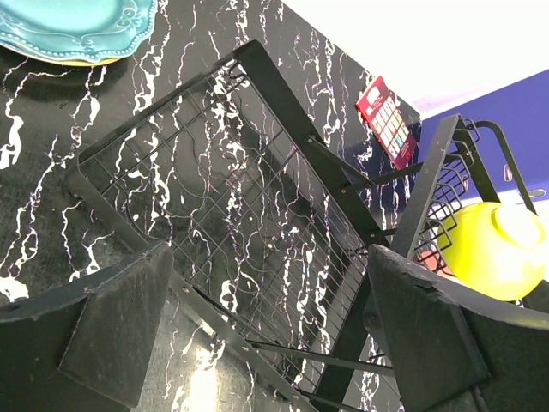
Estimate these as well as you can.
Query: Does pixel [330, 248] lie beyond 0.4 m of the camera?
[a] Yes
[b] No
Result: [a]
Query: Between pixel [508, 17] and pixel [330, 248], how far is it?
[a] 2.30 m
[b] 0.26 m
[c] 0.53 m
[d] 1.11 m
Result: [c]
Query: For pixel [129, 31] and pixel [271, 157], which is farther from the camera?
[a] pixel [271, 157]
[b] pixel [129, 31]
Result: [a]
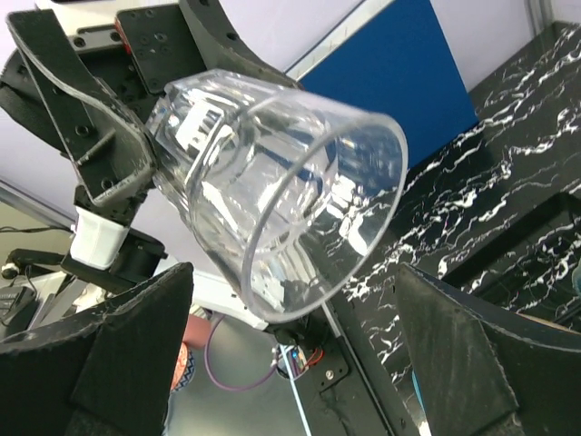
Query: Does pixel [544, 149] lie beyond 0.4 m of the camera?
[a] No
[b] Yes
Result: [b]
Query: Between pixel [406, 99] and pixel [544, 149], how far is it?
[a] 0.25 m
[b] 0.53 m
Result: [a]
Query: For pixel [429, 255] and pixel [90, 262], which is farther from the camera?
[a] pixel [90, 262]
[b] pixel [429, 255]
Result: [b]
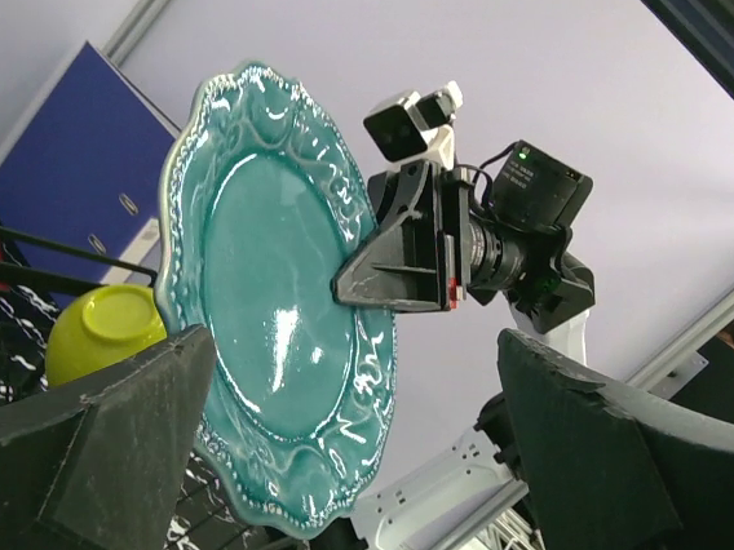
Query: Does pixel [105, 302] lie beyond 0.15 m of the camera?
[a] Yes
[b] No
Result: [a]
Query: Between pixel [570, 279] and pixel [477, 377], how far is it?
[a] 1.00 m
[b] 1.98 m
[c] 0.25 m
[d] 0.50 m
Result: [d]
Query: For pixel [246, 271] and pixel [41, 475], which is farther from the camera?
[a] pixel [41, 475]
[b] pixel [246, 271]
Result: [b]
